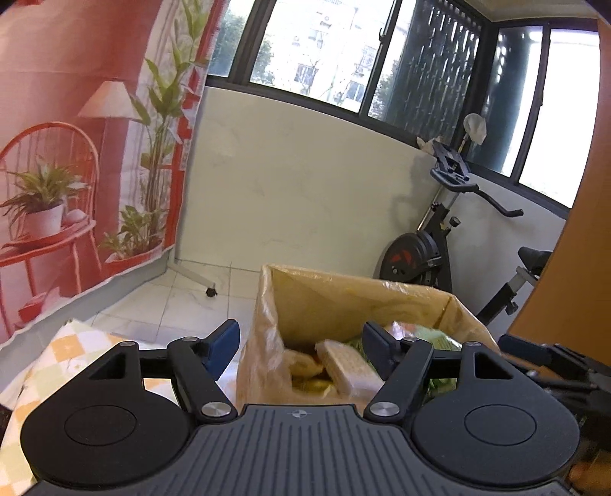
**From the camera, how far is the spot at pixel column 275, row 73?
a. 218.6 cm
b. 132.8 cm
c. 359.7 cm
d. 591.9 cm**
b

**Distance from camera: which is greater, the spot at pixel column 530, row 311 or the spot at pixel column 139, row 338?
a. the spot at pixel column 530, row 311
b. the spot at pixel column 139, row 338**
b

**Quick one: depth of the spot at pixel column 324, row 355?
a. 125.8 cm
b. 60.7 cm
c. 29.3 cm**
c

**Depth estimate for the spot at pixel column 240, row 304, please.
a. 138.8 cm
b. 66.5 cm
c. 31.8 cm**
a

